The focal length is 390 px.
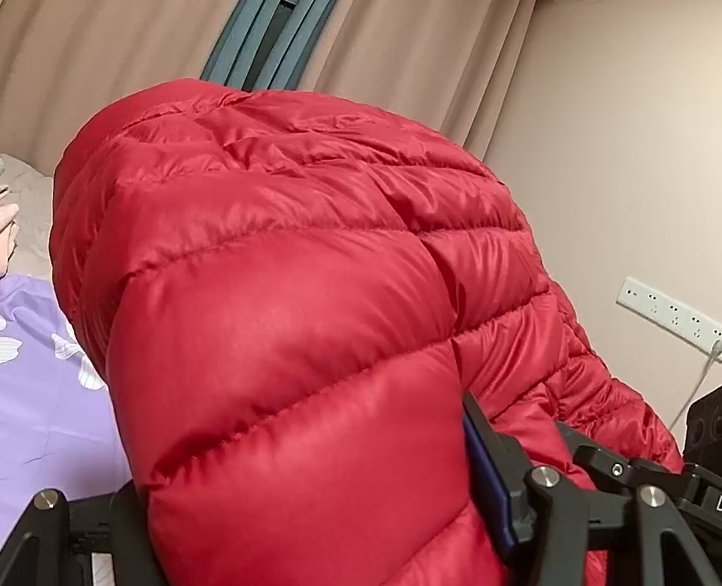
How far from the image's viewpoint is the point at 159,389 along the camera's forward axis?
66mm

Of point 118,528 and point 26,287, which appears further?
point 26,287

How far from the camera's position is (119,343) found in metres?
0.07

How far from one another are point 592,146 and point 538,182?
11.62 inches

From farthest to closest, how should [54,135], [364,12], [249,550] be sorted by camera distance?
[364,12] → [54,135] → [249,550]

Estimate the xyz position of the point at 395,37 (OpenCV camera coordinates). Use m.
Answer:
(0.150, -1.073, 1.391)

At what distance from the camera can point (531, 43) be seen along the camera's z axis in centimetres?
160.6

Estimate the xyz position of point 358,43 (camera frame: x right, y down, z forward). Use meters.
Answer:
(-0.005, -0.996, 1.341)

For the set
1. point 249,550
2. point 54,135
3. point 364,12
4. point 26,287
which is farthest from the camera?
point 364,12

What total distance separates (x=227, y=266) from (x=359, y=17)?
1.66m

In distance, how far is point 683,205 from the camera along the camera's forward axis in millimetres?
901

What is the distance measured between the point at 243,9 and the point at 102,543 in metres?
1.56

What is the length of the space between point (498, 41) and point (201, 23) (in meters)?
1.36

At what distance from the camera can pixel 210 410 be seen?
2.54 inches

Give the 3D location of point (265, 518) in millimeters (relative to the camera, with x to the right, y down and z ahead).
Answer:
(-17, 40, 61)

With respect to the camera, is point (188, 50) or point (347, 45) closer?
point (188, 50)

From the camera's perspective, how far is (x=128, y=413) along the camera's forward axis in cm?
6.8

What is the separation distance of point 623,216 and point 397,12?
1.21 m

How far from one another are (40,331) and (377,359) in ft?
2.10

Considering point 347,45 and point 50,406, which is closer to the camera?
point 50,406

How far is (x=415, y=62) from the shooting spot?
146.5 centimetres

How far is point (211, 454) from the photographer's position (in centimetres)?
6.4

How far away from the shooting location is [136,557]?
0.06 meters
